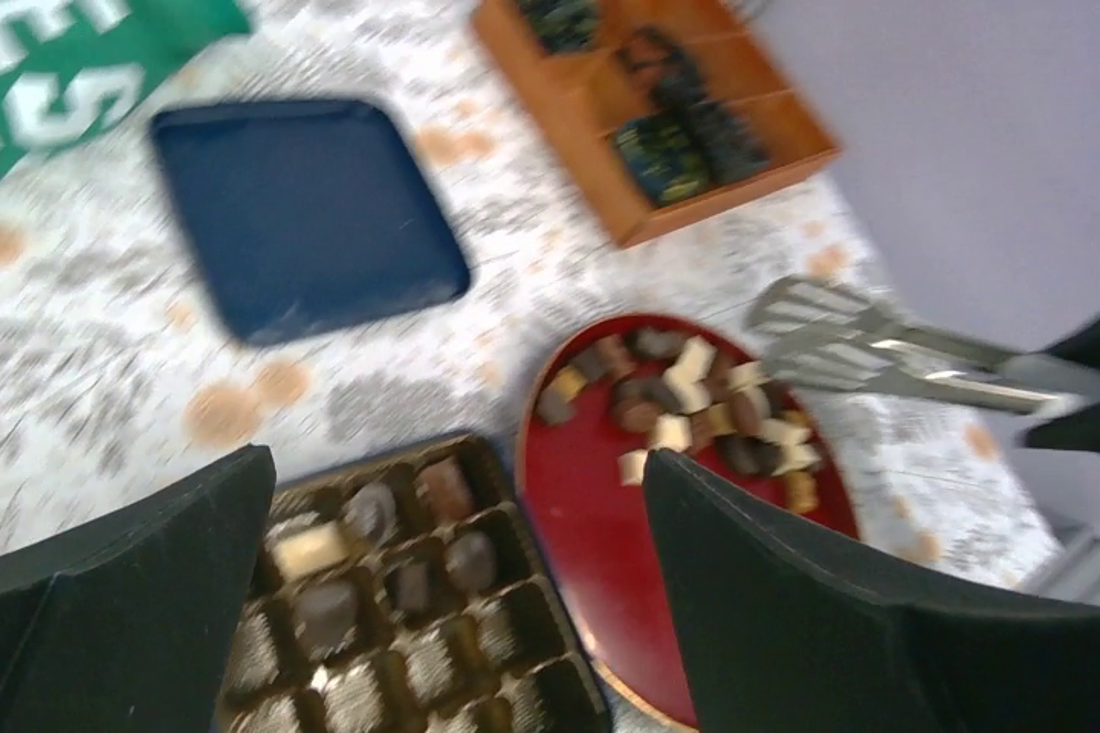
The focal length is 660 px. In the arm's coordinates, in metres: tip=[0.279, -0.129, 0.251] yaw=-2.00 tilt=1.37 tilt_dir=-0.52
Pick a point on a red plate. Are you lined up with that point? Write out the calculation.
Red plate: pixel (587, 510)
Where the gripper would land if it went straight down: (296, 595)
Offset right in the image ~ 0.192 m
Offset up in the image ~ 0.071 m
Image right, in the arm's axes = (cos(yaw), sin(yaw)) = (cos(-2.00), sin(-2.00)) = (-0.416, -0.909)
Image up, in the arm's axes = (-sin(yaw), cos(yaw)) = (0.909, -0.416)
Move = offset right * image right + offset up * image up = 0.192 * (-0.416, -0.909) + 0.071 * (0.909, -0.416) = (-0.015, -0.204) m
Goal = tip + move = (0.279, -0.129) + (-0.015, -0.204) = (0.264, -0.333) m
Length of the move = sqrt((-0.015)**2 + (-0.204)**2) = 0.205 m
Lined up (within 0.02 m)? 0.205 >= 0.02, so no
